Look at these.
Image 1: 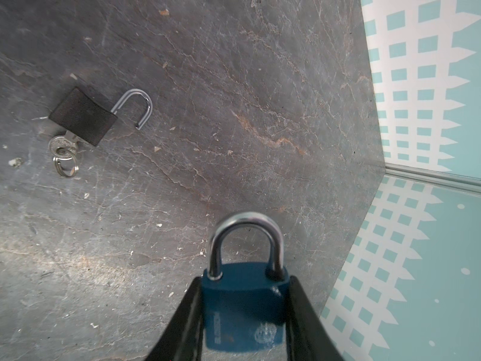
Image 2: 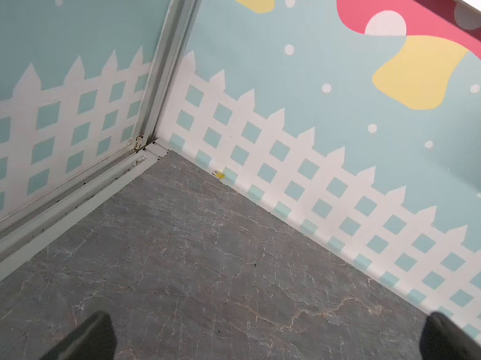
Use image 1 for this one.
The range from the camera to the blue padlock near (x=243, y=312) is 8 cm.
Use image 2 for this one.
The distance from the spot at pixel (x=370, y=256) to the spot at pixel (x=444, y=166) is 21 cm.
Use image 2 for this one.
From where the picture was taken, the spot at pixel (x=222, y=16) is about 48 cm away.
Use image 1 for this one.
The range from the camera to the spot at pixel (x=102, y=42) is 15 cm.
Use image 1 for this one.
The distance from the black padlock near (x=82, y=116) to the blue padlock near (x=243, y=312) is 16 cm.
